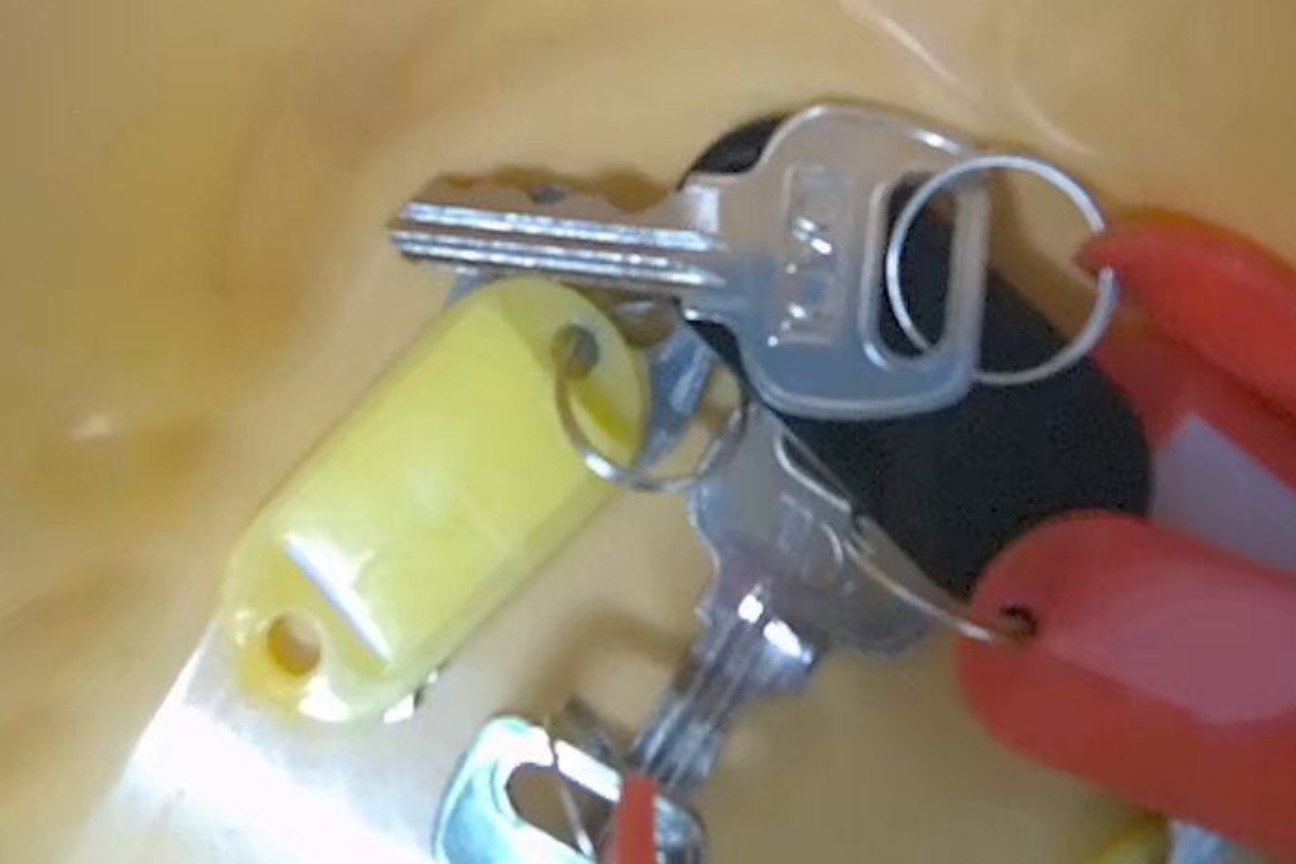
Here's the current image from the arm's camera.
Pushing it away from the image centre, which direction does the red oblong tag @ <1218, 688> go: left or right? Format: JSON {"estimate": "right"}
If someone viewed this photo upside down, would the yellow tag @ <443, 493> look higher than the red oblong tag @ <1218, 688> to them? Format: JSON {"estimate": "no"}
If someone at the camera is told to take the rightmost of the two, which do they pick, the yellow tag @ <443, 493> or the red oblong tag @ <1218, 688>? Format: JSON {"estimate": "the red oblong tag"}
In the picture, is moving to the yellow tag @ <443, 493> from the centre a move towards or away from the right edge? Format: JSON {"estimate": "away from"}
